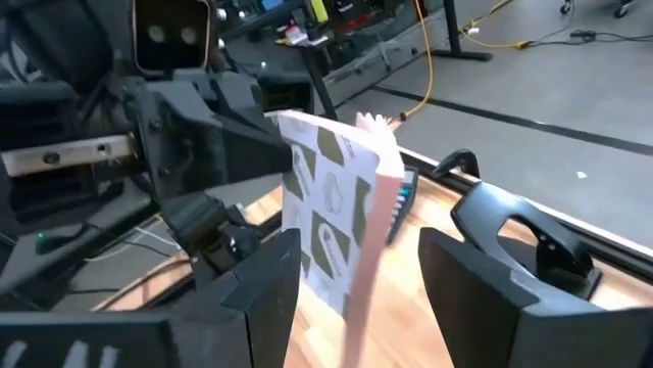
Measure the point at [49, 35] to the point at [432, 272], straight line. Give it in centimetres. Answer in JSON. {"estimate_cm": 24.2}
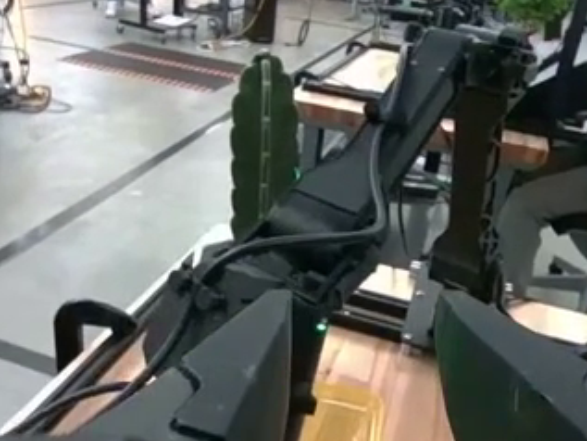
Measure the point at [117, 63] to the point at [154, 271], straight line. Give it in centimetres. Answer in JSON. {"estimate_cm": 324.8}
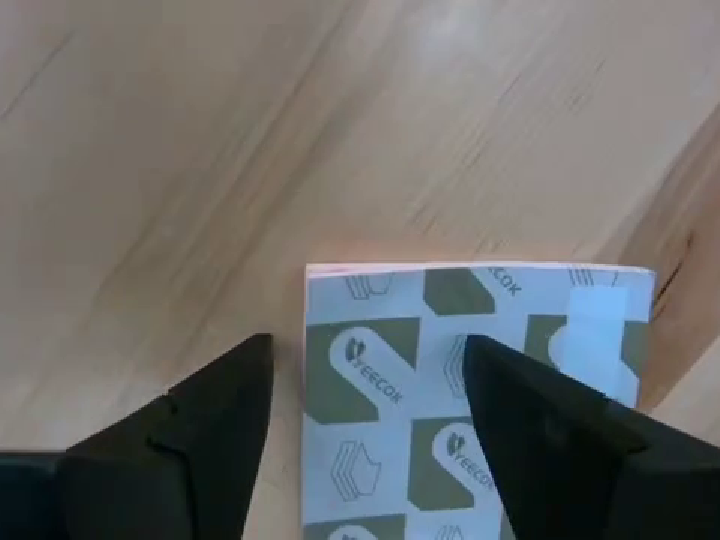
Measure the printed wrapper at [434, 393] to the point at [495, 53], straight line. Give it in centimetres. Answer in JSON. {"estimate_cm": 7.6}
